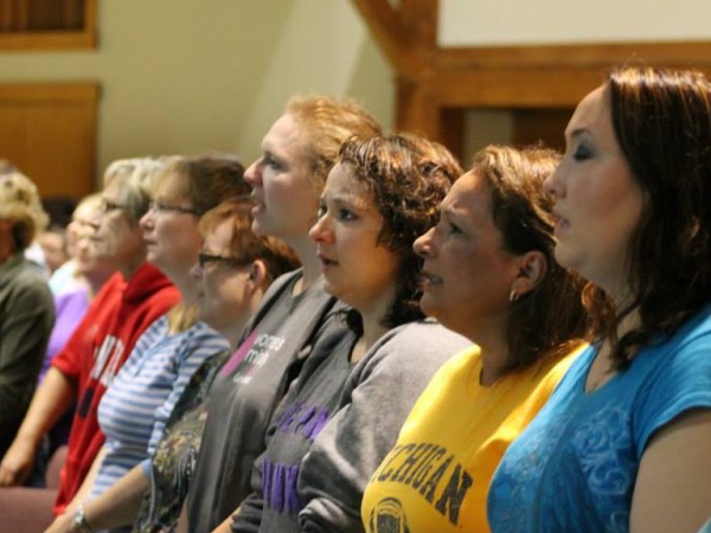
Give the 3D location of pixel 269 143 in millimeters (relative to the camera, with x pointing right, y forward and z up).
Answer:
(-171, 2964, 244)

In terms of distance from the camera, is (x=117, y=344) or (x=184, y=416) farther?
(x=117, y=344)

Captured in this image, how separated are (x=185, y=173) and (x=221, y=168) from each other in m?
0.09

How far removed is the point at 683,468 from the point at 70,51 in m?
8.92

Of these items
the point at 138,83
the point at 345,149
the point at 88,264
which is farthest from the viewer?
the point at 138,83

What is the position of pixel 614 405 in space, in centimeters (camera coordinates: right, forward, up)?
(31, 176, -16)

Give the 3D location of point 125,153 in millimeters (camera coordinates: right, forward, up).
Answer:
(-1527, 9871, 750)

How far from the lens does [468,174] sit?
228 centimetres

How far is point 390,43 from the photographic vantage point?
812 cm

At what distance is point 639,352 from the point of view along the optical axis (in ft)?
5.90

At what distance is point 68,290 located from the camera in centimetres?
565

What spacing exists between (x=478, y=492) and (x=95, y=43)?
27.4ft

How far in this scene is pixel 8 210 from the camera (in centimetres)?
521

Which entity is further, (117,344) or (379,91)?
(379,91)

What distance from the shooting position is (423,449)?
7.04 feet

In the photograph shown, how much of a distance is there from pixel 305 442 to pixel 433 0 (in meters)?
5.85

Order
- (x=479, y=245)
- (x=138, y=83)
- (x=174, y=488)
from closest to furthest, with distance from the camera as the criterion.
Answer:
1. (x=479, y=245)
2. (x=174, y=488)
3. (x=138, y=83)

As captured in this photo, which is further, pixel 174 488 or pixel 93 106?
pixel 93 106

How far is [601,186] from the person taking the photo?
72.7 inches

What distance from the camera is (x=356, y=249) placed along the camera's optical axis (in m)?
2.54

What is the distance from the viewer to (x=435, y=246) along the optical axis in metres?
2.27

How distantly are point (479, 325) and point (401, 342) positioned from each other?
233mm

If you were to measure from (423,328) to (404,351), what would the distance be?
90mm
